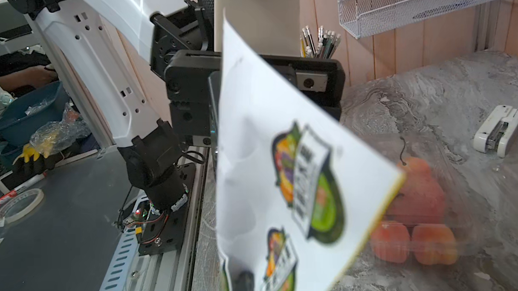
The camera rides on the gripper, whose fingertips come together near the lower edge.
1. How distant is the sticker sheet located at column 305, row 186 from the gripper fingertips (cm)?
5 centimeters
